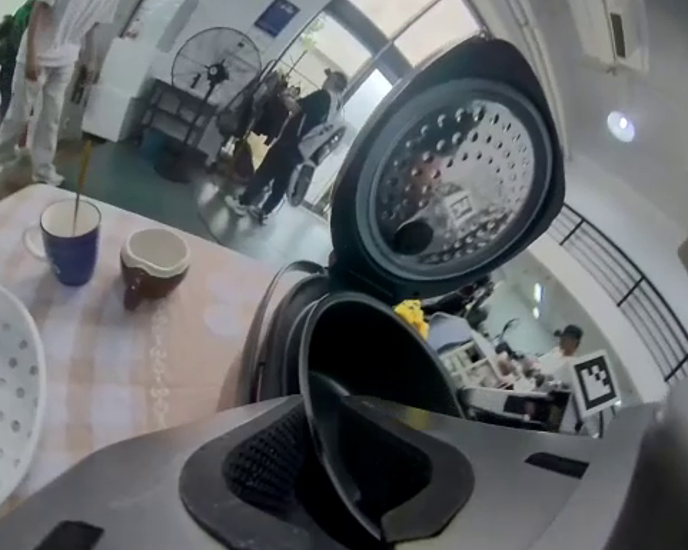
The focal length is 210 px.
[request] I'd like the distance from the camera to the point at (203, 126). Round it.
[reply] 193 cm.
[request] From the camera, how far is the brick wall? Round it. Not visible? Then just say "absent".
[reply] absent
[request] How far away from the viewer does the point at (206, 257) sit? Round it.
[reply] 36 cm.
